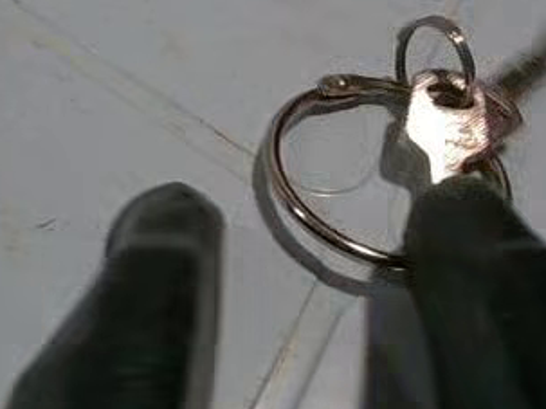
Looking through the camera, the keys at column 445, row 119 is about 0.13 metres away.
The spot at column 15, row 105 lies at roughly 0.11 metres from the camera.
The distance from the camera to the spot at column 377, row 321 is 0.11 metres.
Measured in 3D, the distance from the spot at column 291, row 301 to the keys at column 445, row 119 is 0.04 metres.
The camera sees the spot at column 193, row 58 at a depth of 0.12 metres.
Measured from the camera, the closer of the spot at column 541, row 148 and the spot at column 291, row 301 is the spot at column 291, row 301.
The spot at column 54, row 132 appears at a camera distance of 0.11 metres.
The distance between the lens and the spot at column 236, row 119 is 0.12 metres.
